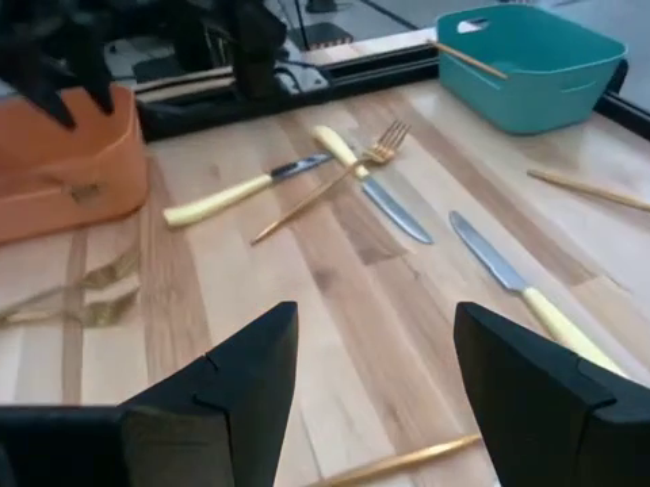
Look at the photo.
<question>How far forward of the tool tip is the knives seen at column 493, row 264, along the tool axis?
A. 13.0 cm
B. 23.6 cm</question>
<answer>B. 23.6 cm</answer>
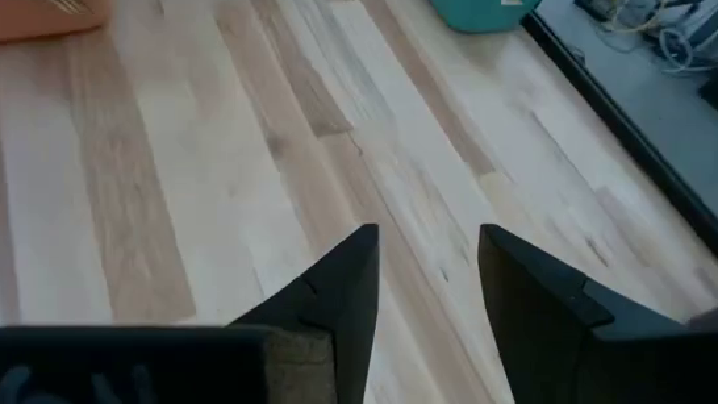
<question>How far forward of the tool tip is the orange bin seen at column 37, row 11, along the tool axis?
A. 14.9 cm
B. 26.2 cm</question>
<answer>B. 26.2 cm</answer>
